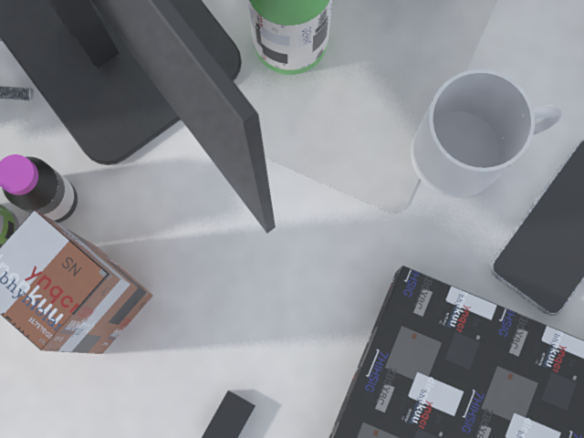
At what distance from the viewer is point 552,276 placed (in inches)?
31.75

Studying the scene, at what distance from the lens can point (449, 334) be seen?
0.751 meters

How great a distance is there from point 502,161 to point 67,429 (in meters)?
0.448

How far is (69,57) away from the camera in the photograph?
2.744 feet

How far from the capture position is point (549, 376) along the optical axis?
74.6cm

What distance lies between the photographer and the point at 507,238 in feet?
2.676

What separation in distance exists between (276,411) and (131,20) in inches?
15.84

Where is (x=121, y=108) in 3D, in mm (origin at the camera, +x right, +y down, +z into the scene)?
(-154, -101, 829)

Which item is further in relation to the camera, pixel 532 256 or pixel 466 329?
pixel 532 256

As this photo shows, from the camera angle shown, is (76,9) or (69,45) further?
(69,45)

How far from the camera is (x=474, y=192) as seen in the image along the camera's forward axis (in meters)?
0.811

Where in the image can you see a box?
(65, 289)

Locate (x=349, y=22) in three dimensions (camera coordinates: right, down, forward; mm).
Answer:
(54, -183, 851)

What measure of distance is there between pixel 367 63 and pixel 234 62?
12.2cm

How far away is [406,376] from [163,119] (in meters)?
0.314

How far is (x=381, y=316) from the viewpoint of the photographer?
75.9cm

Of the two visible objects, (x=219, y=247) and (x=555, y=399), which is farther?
(x=219, y=247)

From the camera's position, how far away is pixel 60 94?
831 millimetres
